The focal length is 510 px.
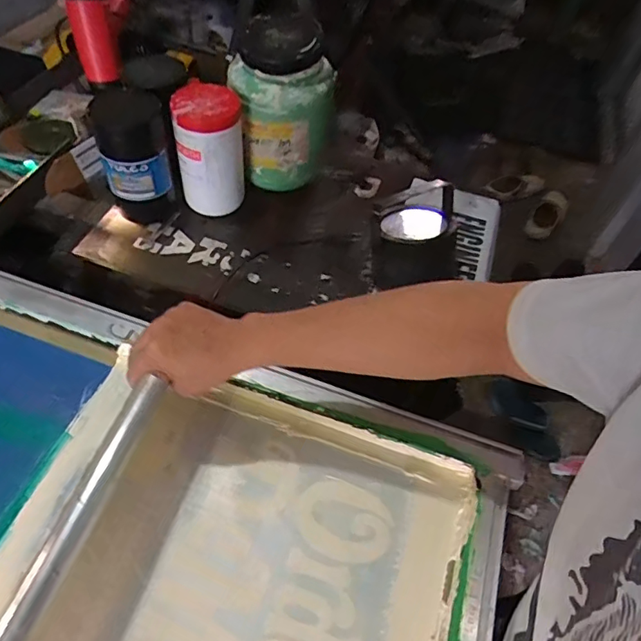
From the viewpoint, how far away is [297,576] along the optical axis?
50.8cm

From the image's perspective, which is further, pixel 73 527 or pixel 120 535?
pixel 120 535

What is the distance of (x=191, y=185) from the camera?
2.491 ft

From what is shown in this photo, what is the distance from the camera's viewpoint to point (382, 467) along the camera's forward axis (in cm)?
58.3

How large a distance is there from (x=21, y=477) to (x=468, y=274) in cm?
62.6

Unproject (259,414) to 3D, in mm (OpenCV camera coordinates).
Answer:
(-73, 112, 606)

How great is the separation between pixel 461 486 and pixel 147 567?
0.340 m

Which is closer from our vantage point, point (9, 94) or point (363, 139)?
point (9, 94)

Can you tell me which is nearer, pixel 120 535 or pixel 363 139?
pixel 120 535

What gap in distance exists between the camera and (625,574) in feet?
1.030

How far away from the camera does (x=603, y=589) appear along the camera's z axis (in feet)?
1.113

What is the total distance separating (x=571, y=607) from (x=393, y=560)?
7.06 inches

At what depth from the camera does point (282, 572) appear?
509 millimetres

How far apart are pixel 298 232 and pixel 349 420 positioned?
1.080ft

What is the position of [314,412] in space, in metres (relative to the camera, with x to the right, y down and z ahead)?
(-0.007, 0.108, 0.598)

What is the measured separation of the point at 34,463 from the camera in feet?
1.823

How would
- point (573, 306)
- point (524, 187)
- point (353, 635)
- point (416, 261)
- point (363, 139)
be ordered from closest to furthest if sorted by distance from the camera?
point (573, 306) → point (353, 635) → point (416, 261) → point (363, 139) → point (524, 187)

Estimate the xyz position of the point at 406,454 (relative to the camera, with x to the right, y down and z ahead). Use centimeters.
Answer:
(10.0, 15.5, 59.3)

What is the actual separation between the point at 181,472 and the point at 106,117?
17.69 inches

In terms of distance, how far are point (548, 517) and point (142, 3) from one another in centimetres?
234.2

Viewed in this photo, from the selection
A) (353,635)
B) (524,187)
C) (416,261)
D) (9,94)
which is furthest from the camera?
(524,187)

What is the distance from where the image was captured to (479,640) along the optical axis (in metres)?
0.472

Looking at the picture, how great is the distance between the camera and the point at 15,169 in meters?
0.821
